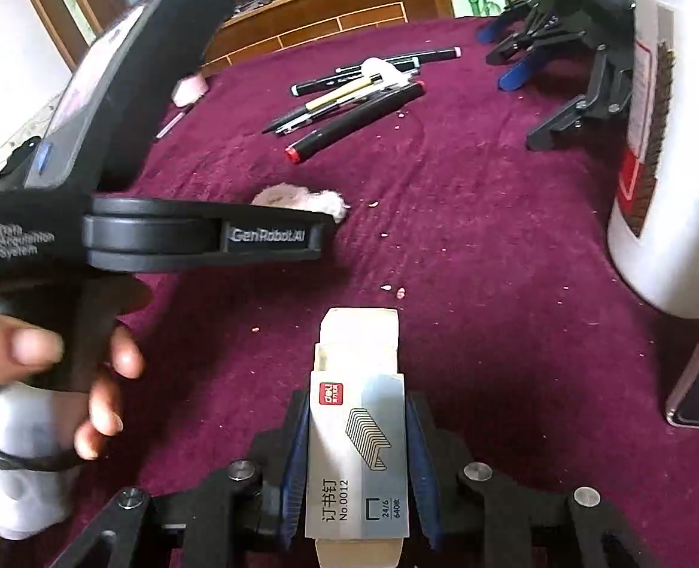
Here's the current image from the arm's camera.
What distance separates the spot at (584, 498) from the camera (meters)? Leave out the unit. 0.060
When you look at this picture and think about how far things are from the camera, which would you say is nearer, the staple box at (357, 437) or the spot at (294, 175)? staple box at (357, 437)
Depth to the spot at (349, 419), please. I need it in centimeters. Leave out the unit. 10.5
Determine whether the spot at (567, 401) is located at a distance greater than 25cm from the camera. no
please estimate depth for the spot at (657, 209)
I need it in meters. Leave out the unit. 0.099
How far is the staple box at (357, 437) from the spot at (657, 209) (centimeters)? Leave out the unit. 13.5
